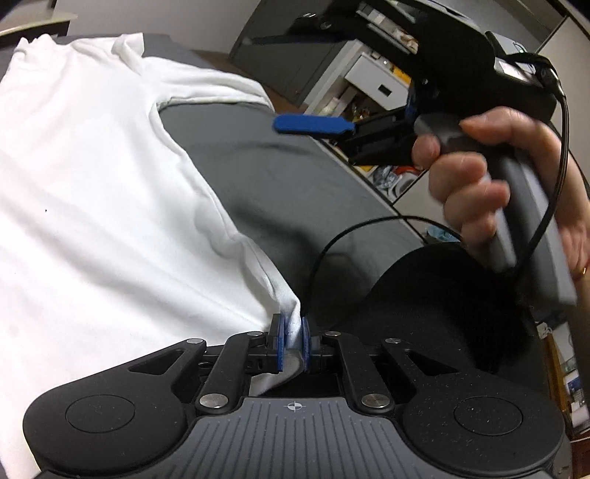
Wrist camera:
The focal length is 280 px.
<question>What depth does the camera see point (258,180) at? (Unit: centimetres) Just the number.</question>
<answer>31.7</answer>
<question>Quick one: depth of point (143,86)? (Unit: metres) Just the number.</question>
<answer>0.309</answer>
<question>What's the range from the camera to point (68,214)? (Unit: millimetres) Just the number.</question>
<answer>159</answer>
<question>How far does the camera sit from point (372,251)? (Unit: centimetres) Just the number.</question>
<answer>36.4</answer>
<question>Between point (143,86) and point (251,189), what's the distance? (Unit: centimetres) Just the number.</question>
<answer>24.7</answer>
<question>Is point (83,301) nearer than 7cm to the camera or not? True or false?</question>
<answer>False.</answer>
